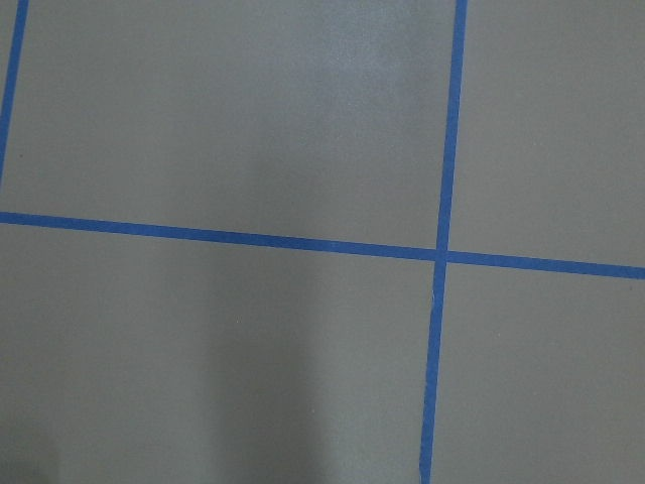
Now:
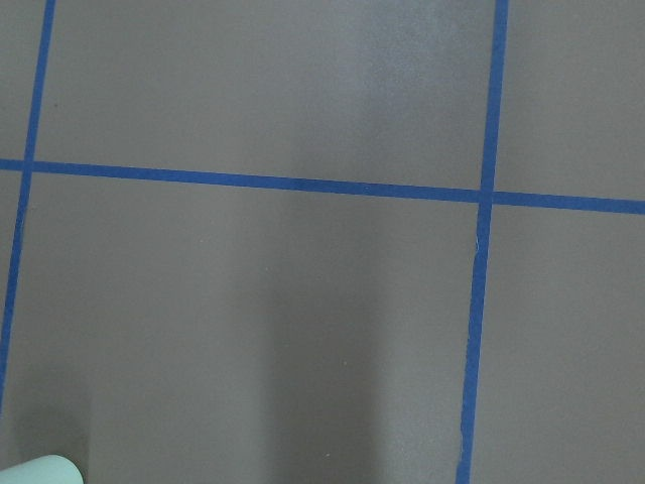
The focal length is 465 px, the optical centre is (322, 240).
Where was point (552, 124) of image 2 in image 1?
[500, 191]
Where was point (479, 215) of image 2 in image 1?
[434, 272]
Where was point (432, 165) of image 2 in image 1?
[394, 226]
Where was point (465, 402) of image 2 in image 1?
[422, 445]
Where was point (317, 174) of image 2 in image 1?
[287, 232]
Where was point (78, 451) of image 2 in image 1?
out of view
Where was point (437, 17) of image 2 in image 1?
[399, 88]
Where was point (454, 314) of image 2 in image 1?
[413, 363]
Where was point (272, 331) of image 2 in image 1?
[243, 381]
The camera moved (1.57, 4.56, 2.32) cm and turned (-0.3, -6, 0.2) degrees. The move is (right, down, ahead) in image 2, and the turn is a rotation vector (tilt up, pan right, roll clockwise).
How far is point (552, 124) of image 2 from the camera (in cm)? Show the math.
Match in image 1: (500, 191)
Lens distortion: small
With the camera's turn undone = (500, 191) rotated by (0.3, 6, -0.2) degrees = (558, 185)
Parallax in y = 185 - 124 = 61 px
Pixels from centre = 185 - 240 = -55 px
Depth = (focal length * move down - pixels from centre * move ahead) / parallax = (465 * 4.56 - (-55) * 2.32) / 61 = (2120.4 - (-127.6)) / 61 = 2248 / 61 = 36.9 cm
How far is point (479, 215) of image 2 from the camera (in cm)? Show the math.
Match in image 1: (434, 272)
Lens distortion: small
With the camera's turn undone = (434, 272) rotated by (0.3, 6, -0.2) degrees = (487, 270)
Parallax in y = 270 - 215 = 55 px
Pixels from centre = 270 - 240 = 30 px
Depth = (focal length * move down - pixels from centre * move ahead) / parallax = (465 * 4.56 - 30 * 2.32) / 55 = (2120.4 - 69.6) / 55 = 2050.8 / 55 = 37.3 cm
